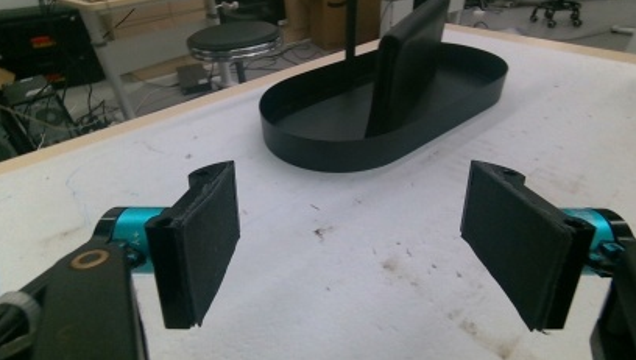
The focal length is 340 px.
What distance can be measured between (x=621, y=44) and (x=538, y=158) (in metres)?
2.951

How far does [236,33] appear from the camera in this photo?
112.7cm

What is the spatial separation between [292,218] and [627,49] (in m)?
2.767

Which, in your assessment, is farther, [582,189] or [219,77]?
[219,77]

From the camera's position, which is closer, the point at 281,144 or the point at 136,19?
the point at 281,144

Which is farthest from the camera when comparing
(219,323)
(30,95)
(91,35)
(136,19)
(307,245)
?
(136,19)

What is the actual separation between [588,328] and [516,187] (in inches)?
5.32

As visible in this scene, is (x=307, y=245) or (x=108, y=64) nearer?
(x=307, y=245)

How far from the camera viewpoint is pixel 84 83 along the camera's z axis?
7.417 feet

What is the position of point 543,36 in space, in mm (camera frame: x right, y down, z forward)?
(1747, -1113, 2581)

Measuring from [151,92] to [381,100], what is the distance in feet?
7.104

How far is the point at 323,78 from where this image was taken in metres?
0.392

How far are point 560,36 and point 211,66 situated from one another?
2.604 metres

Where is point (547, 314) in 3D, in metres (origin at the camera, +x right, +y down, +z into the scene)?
(0.051, 0.030, 0.073)

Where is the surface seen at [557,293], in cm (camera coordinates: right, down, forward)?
(5.1, 2.4, 7.1)

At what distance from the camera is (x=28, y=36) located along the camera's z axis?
205.5 centimetres

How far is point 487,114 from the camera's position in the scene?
341mm

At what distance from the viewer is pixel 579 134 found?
11.86 inches

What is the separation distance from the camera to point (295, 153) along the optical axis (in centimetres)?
27.9

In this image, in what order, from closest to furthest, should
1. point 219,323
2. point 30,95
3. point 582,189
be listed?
1. point 219,323
2. point 582,189
3. point 30,95

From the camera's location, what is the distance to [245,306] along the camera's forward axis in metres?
0.186

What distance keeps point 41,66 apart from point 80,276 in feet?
9.152

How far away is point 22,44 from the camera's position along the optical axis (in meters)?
2.067
